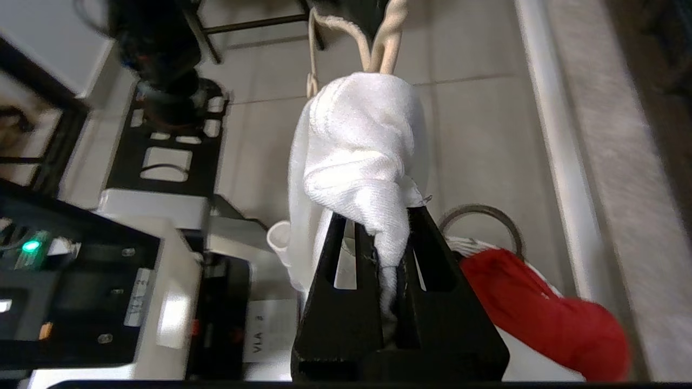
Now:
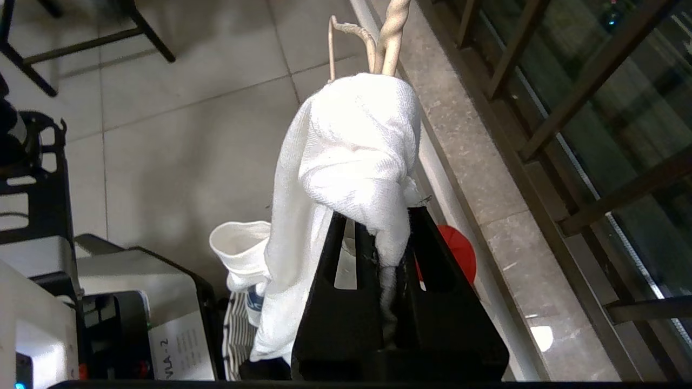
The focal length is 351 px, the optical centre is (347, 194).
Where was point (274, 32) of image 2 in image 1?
[426, 36]
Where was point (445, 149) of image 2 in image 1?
[607, 209]
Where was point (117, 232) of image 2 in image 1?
[238, 197]
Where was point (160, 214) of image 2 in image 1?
[278, 190]
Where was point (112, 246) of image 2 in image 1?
[234, 211]
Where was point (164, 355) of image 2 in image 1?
[257, 330]
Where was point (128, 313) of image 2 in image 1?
[236, 278]
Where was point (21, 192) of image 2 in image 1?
[186, 149]
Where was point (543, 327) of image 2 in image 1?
out of view
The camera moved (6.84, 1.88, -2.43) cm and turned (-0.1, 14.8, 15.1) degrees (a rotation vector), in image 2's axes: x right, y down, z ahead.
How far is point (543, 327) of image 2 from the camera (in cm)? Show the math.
In image 1: out of view, so can't triangulate
Depth by eye ≈ 53.4 cm
